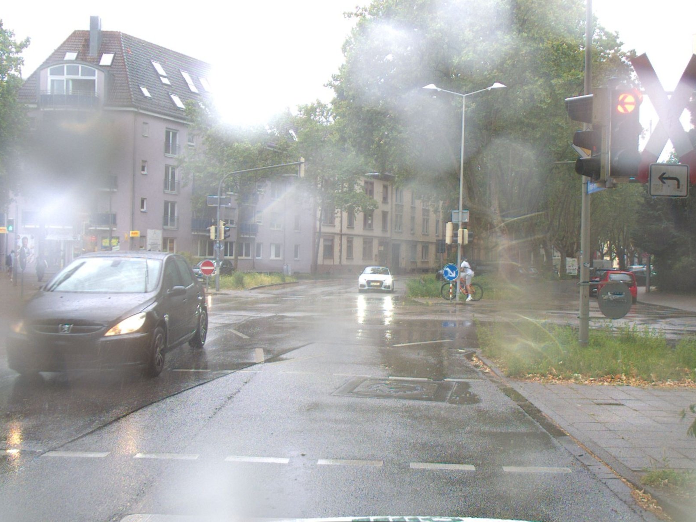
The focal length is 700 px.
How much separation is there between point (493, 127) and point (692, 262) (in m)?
17.4

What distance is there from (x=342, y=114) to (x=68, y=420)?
2782 centimetres

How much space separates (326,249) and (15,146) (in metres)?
41.6

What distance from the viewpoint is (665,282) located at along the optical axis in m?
45.1

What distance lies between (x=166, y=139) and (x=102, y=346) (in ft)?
164

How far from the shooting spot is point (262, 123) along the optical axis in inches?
2058

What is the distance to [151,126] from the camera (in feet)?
179

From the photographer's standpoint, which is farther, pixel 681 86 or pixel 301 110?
pixel 301 110

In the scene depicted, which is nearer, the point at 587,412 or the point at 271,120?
the point at 587,412

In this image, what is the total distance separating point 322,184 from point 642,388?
5884 centimetres

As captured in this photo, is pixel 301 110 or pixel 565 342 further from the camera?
pixel 301 110

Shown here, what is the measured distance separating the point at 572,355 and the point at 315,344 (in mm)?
4357

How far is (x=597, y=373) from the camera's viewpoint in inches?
362

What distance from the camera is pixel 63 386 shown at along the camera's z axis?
834 centimetres

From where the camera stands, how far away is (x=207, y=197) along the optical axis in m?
52.7

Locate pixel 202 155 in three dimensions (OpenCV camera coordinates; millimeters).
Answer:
(-12171, -8408, 59405)

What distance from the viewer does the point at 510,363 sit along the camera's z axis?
9.69 metres

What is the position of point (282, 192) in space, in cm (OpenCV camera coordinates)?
(-633, -634, 6884)

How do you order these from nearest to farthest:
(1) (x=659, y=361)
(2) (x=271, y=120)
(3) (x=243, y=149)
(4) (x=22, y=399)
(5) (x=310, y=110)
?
(4) (x=22, y=399)
(1) (x=659, y=361)
(3) (x=243, y=149)
(2) (x=271, y=120)
(5) (x=310, y=110)

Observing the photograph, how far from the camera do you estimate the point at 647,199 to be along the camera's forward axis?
696cm

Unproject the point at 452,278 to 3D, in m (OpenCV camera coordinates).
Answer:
(4.11, 0.64, 27.56)

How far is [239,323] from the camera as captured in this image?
30060 millimetres

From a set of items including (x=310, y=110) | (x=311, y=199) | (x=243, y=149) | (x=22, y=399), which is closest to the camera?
(x=22, y=399)
